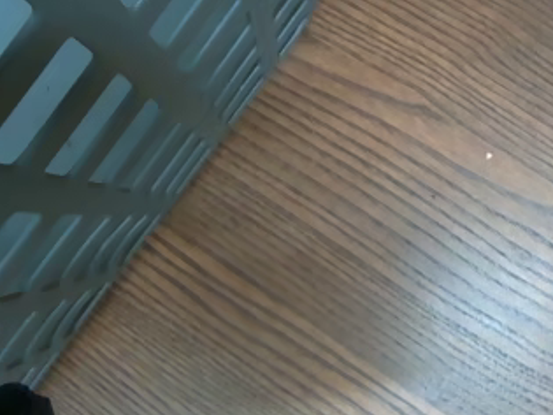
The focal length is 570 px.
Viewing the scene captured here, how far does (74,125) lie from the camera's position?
139mm

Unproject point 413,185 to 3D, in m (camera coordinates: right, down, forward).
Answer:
(0.068, -0.011, 0.279)

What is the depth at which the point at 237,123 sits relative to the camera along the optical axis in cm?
29.4

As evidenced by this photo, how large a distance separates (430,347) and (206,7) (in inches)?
7.55

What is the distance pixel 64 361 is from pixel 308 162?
0.523ft

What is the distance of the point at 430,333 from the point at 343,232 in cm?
6.5

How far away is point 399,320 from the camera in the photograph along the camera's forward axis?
0.903 feet

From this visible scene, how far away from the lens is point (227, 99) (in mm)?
242

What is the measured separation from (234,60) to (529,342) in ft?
0.622

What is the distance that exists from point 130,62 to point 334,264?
0.543ft

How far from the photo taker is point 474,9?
28.2 cm

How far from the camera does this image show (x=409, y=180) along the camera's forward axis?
0.280 metres

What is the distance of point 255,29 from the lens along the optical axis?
213 mm

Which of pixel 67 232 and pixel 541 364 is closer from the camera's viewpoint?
pixel 67 232

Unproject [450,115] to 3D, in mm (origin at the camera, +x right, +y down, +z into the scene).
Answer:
(87, -46, 280)

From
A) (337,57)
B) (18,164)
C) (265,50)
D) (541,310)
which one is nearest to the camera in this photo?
(18,164)

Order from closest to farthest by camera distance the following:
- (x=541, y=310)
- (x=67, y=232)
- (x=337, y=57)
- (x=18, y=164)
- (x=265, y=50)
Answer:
(x=18, y=164)
(x=67, y=232)
(x=265, y=50)
(x=541, y=310)
(x=337, y=57)

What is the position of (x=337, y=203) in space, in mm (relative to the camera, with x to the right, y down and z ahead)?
(31, -2, 284)

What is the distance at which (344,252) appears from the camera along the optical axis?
11.07 inches

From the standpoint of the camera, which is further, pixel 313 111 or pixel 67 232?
pixel 313 111

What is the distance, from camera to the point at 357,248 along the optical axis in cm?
28.1

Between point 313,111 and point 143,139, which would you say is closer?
point 143,139

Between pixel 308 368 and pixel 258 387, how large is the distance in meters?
0.026
